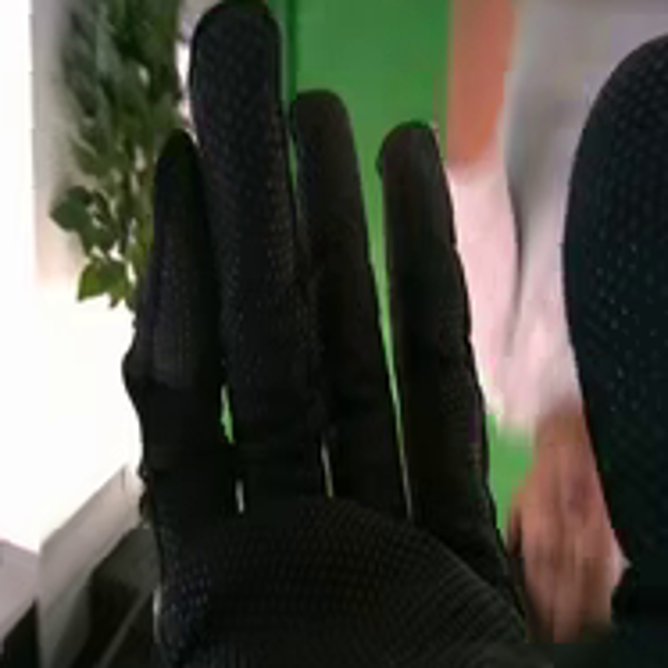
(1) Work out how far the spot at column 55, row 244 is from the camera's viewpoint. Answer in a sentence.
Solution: Looking through the camera, the spot at column 55, row 244 is about 226.3cm away.
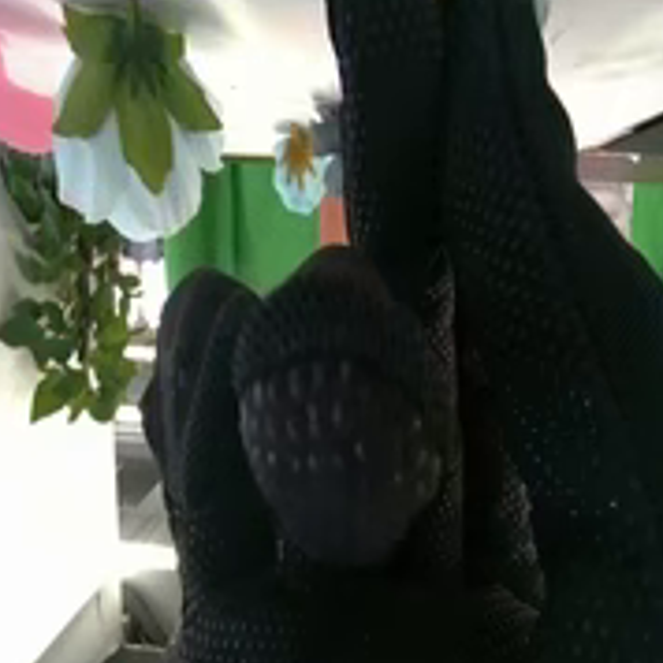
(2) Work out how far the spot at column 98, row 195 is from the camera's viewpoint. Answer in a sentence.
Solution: Looking through the camera, the spot at column 98, row 195 is about 12.1cm away.
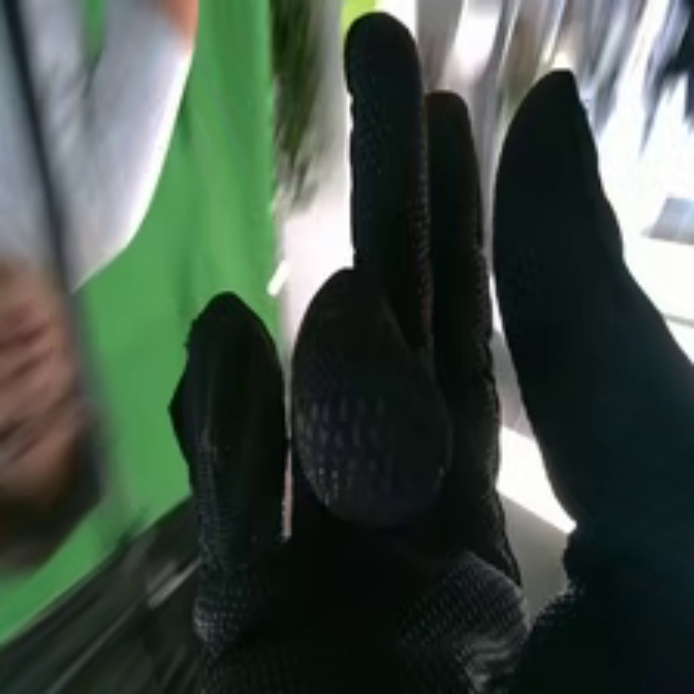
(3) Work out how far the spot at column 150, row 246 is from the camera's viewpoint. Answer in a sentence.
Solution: Looking through the camera, the spot at column 150, row 246 is about 98.9cm away.
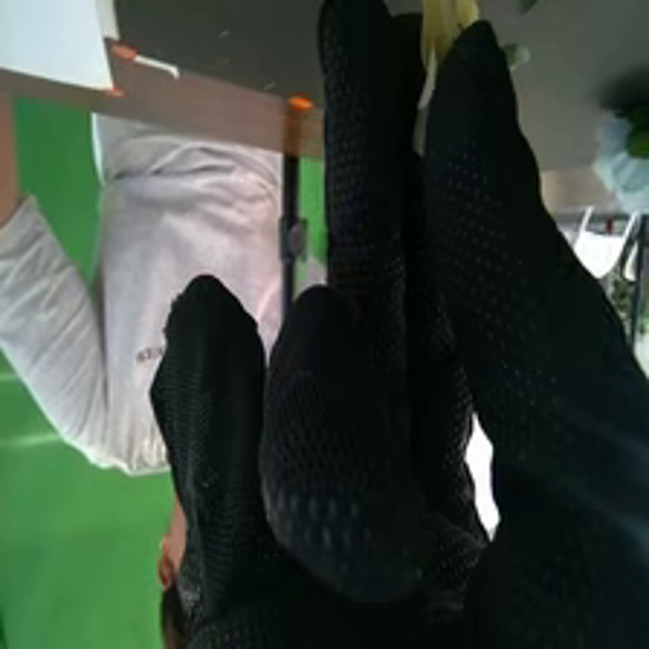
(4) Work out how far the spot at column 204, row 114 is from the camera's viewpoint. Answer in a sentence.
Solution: Looking through the camera, the spot at column 204, row 114 is about 27.2cm away.
